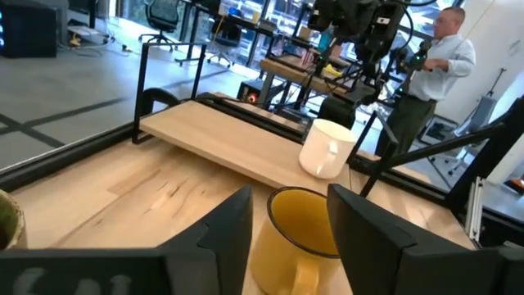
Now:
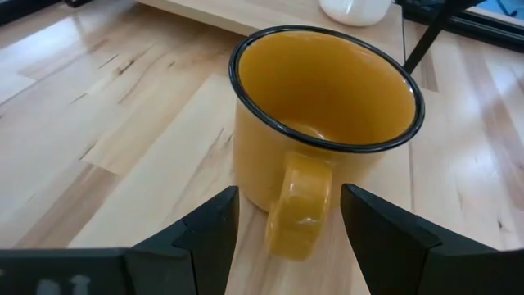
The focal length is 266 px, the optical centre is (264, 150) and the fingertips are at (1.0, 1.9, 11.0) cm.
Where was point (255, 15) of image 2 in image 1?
[257, 165]
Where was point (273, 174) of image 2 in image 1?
[284, 271]
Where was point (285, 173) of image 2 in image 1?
[296, 270]
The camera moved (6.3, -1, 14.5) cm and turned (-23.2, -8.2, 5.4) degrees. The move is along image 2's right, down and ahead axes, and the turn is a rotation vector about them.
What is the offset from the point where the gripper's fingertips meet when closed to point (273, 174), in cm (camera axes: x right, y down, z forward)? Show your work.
Same point in image 1: (284, 271)
Lens distortion: small
Corrected for the turn = (284, 271) rotated by (23.2, 8.2, -5.4) degrees = (326, 153)
Shift in x = 326 - 273 = 53 px
Pixels from centre = 326 - 264 = 62 px
Depth = (focal length * move right - pixels from centre * move ahead) / shift = (266 * 6.3 - 62 * 14.5) / 53 = (1675.8 - 899) / 53 = 776.8 / 53 = 14.7 cm
Right of the camera = (x - centre x) * depth / focal length = (273 - 264) * 14.7 / 266 = 0.5 cm
Down from the camera = (y - centre y) * depth / focal length = (174 - 150) * 14.7 / 266 = 1.3 cm
From the fingertips = (right, down, depth) - fingertips = (0.5, 1.3, 14.7) - (1.0, 1.9, 11.0) = (-0.5, -0.6, 3.7) cm
Would closing now pinch that exact spot? no
